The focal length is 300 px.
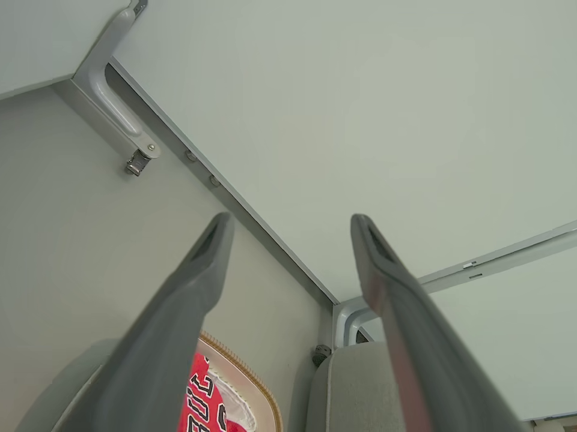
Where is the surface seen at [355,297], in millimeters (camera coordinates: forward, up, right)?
(946, -260, 215)

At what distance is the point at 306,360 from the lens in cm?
83.3

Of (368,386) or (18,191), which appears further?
(368,386)

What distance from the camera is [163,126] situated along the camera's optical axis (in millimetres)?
746

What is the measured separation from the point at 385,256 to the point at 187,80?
2.176 feet

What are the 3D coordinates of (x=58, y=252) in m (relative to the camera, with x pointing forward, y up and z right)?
(0.458, -0.059, -0.368)

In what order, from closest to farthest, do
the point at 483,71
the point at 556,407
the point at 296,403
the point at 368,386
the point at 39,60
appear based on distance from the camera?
the point at 39,60
the point at 483,71
the point at 368,386
the point at 296,403
the point at 556,407

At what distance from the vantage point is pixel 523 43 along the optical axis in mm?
486

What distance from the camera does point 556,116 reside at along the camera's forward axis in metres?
0.546

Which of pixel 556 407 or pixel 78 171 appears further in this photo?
pixel 556 407

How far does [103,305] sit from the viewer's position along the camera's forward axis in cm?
48.1

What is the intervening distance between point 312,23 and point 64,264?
1.952 ft

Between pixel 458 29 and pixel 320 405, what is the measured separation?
80.2 cm

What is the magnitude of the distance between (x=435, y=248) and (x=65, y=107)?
92.1cm

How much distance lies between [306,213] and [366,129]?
0.863 ft

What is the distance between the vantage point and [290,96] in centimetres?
60.9

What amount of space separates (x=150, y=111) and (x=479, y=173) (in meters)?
0.787

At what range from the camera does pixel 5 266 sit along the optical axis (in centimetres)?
39.6

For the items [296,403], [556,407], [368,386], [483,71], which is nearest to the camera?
[483,71]

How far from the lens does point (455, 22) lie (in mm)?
487

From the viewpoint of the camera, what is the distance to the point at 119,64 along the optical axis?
0.622 meters

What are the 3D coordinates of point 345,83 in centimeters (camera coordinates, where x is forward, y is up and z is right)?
(57.8, 26.5, 11.5)

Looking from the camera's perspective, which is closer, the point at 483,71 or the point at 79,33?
the point at 79,33
